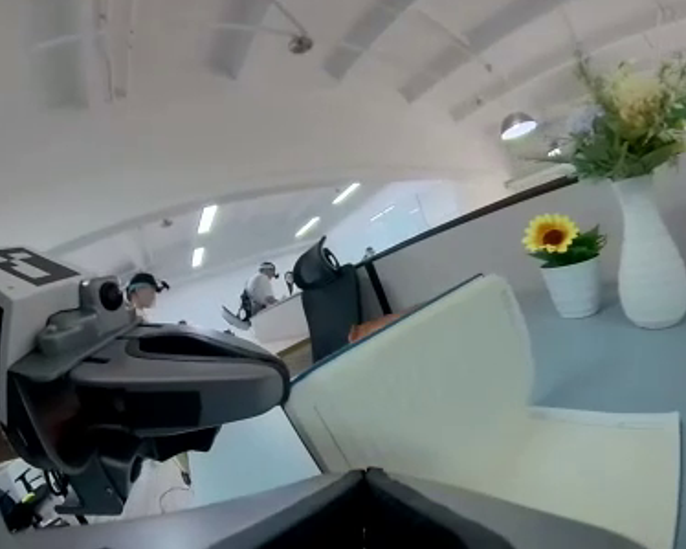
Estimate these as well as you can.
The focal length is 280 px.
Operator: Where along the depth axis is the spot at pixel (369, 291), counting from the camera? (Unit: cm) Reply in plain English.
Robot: In this image, the depth of the spot at pixel (369, 291) is roughly 110.1 cm.
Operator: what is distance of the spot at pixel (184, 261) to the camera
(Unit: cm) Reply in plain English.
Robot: The distance from the camera to the spot at pixel (184, 261) is 484.0 cm.
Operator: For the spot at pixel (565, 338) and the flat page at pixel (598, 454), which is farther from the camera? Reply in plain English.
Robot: Comparing the spot at pixel (565, 338) with the flat page at pixel (598, 454), the object at greater depth is the spot at pixel (565, 338).
